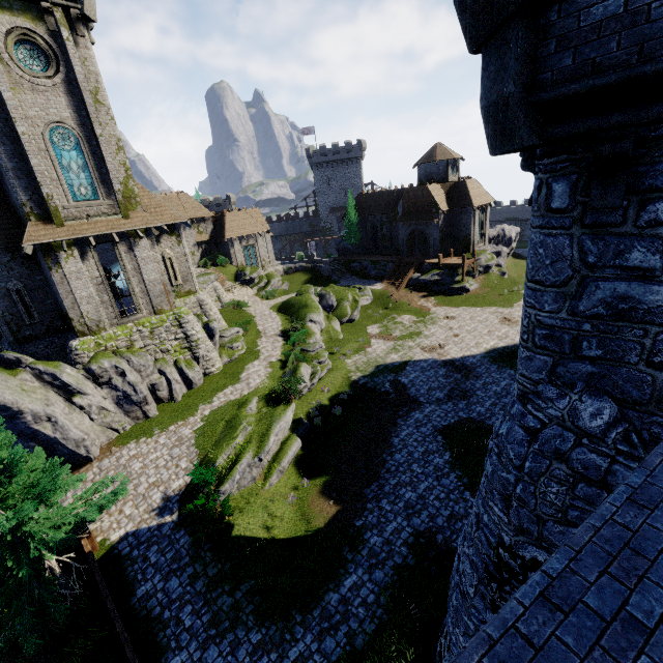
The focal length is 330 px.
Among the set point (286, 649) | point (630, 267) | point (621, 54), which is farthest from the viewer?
point (286, 649)

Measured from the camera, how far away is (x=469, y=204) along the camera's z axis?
1630 inches

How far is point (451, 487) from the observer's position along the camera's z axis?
16016 millimetres

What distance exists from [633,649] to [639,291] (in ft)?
12.5

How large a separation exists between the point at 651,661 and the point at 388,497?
14.7 metres

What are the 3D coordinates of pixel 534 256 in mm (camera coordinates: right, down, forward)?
(3052, -1132, 4996)

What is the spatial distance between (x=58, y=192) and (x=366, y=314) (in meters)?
28.2

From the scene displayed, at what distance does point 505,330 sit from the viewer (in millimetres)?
30281

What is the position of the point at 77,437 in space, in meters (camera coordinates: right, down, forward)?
(-13.29, 5.55, 17.33)

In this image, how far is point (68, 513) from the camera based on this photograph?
1112 cm

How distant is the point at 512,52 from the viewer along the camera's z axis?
12.4ft

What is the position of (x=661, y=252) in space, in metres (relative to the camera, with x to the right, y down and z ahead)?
(3.96, -0.95, 3.98)

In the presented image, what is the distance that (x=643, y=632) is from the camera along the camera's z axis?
94.0 inches

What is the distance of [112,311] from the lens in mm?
20844

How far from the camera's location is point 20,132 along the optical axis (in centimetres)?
1630

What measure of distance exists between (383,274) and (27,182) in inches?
1417

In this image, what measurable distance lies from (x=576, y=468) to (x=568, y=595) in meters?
3.09

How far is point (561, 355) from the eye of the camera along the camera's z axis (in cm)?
513

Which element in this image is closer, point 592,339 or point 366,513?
point 592,339

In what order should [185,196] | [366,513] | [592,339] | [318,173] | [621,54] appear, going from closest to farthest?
[621,54], [592,339], [366,513], [185,196], [318,173]

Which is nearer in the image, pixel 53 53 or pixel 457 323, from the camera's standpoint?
pixel 53 53

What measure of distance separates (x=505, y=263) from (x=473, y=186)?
10816 mm
